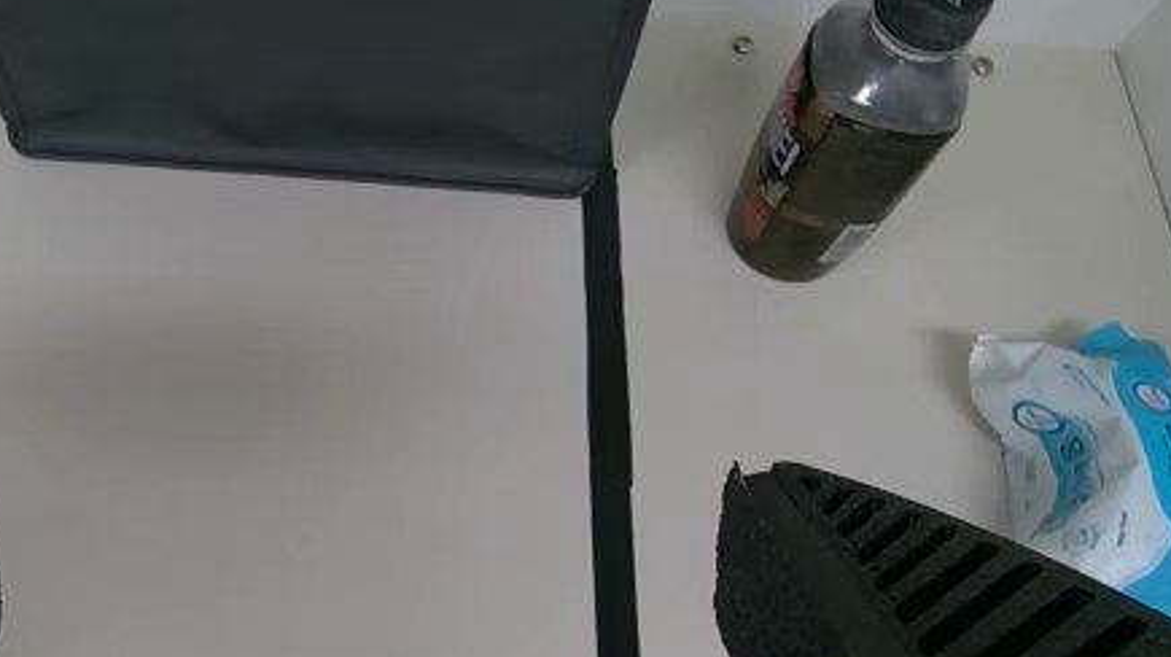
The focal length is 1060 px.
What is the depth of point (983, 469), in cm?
49.2
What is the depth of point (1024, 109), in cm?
59.0
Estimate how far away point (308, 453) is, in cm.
47.0
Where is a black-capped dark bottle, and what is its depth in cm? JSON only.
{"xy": [870, 106], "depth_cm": 41.8}
